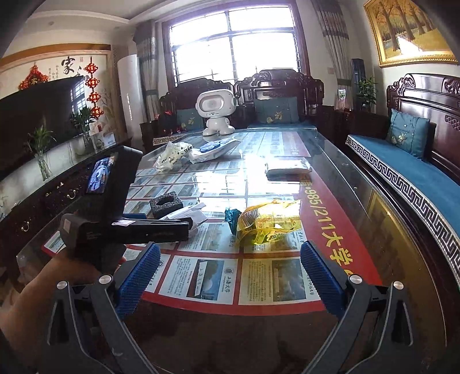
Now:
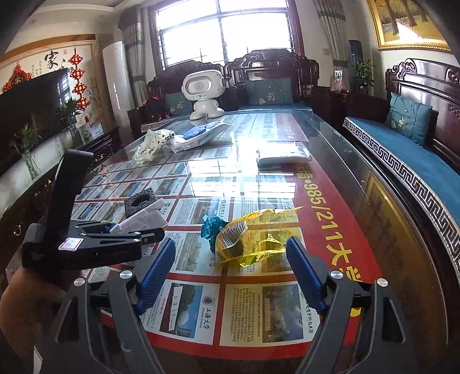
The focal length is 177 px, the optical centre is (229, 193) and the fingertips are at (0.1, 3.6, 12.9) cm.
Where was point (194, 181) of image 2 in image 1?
[212, 187]
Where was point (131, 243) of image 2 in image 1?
[179, 225]
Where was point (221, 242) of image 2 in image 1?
[241, 221]
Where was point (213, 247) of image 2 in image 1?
[234, 228]
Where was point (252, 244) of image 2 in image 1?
[263, 228]
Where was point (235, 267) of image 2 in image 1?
[250, 246]
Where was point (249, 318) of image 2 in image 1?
[262, 282]
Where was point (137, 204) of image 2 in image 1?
[162, 204]
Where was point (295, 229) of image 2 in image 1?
[297, 221]
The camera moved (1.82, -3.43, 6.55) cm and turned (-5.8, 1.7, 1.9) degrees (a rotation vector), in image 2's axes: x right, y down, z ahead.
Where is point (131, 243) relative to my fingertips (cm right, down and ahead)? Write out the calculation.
Same point in image 1: (179, 225)
Lens distortion: too large to triangulate
Depth ≈ 13.7 cm
Right of the camera ≈ -8.8 cm
Down from the camera ≈ 4.5 cm
From the fingertips = (right, down, depth) - fingertips = (-8.8, 4.5, 13.7) - (0.1, 3.6, 12.9) = (-8.9, 0.9, 0.8) cm
Between the fingers? no
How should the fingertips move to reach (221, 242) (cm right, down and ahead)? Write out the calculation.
Same point in image 1: (241, 221)
Lens distortion: small
Corrected for the turn = (241, 221) rotated by (5.8, -1.7, -1.9) degrees = (236, 203)
Disparity in y = 203 - 242 = -39 px
Pixels from centre = 203 - 193 = 10 px
Depth = (focal length * move down - pixels from centre * move ahead) / disparity = (177 * (-3.43) - 10 * 6.55) / (-39) = (-607.11 - 65.5) / (-39) = -672.61 / (-39) = 17.2 cm
Right of the camera = (x - centre x) * depth / focal length = (221 - 229) * 17.2 / 177 = -0.8 cm
Down from the camera = (y - centre y) * depth / focal length = (242 - 193) * 17.2 / 177 = 4.8 cm
From the fingertips = (right, down, depth) - fingertips = (-0.8, 4.8, 17.2) - (0.1, 3.6, 12.9) = (-0.9, 1.2, 4.3) cm
Between the fingers? no
